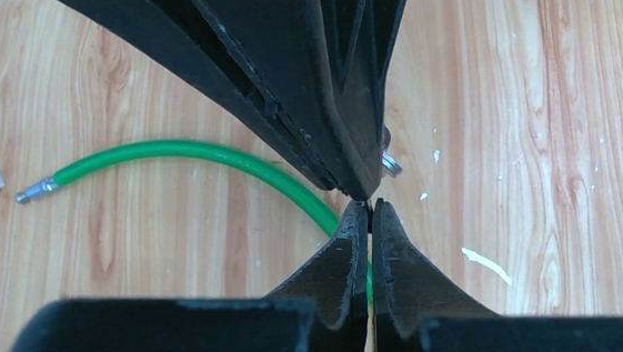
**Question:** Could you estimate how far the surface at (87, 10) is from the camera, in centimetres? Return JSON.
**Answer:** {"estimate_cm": 7.3}

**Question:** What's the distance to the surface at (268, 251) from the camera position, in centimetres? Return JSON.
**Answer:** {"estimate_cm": 31.0}

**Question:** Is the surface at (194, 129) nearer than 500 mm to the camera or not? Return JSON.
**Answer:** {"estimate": true}

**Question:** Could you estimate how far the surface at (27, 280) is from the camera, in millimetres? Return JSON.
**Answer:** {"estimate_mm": 354}

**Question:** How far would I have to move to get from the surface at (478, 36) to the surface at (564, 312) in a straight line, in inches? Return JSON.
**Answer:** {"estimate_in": 6.9}

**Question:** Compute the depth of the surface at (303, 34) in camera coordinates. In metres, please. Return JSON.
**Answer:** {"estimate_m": 0.067}

